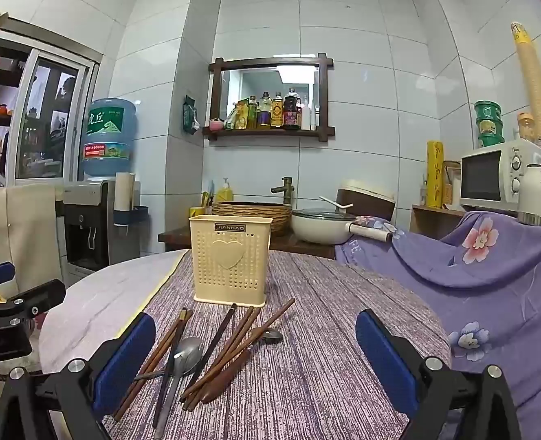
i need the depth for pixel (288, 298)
47.6 centimetres
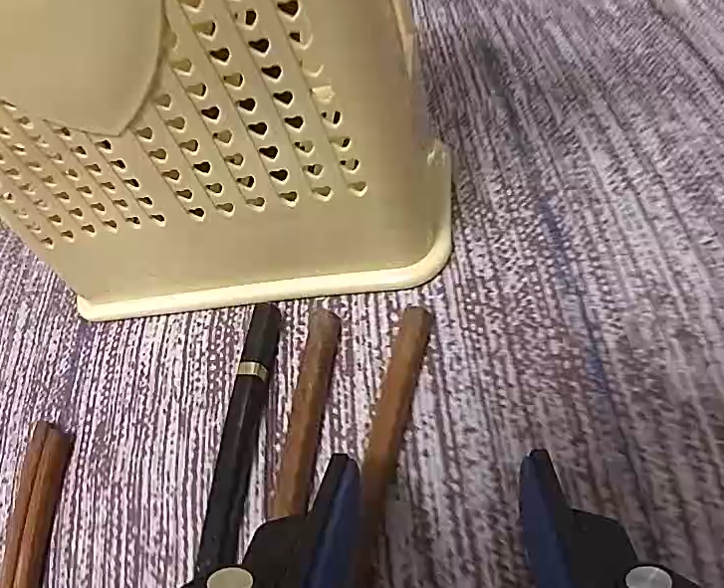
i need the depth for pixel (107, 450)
16.7 centimetres
